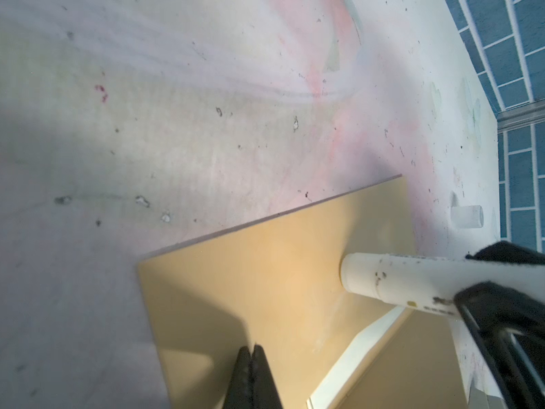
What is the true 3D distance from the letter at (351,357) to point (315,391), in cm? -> 3.5 centimetres
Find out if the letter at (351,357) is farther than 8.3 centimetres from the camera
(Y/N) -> Y
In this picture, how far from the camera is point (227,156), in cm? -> 10.0 centimetres
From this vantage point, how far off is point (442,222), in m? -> 0.284 metres
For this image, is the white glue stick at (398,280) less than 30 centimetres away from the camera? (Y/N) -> Y
